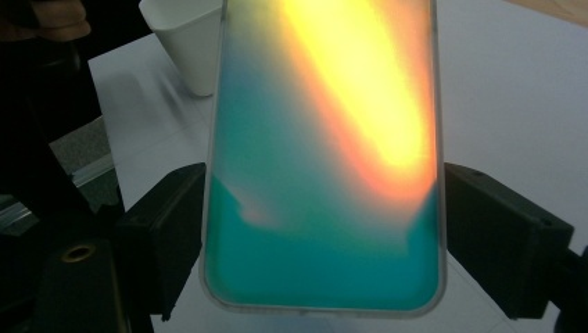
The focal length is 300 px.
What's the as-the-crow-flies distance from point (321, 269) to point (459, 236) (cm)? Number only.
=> 3.9
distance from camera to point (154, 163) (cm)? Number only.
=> 31.5
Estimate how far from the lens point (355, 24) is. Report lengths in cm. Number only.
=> 8.8
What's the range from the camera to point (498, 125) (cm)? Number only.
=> 26.7
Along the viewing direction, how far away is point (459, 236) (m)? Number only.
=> 0.082
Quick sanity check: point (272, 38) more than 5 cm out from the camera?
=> Yes.
